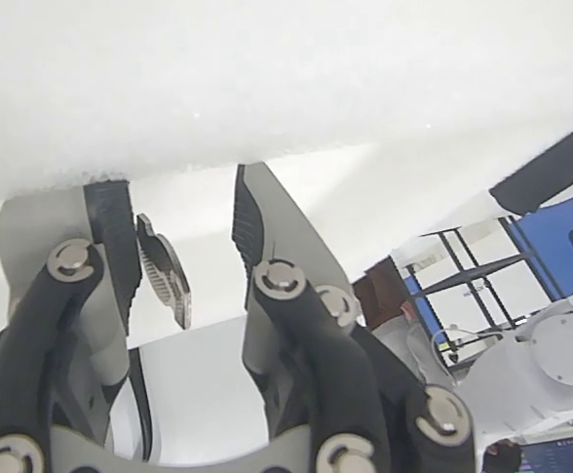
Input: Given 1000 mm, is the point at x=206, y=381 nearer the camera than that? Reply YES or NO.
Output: YES
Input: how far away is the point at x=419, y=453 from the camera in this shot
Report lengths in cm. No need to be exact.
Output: 8 cm
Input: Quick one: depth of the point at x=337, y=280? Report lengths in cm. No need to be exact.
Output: 10 cm
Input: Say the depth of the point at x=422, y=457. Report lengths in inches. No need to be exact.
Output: 3 in
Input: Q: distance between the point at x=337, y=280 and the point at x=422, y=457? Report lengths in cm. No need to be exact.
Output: 4 cm
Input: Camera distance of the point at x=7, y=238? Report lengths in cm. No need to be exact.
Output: 9 cm
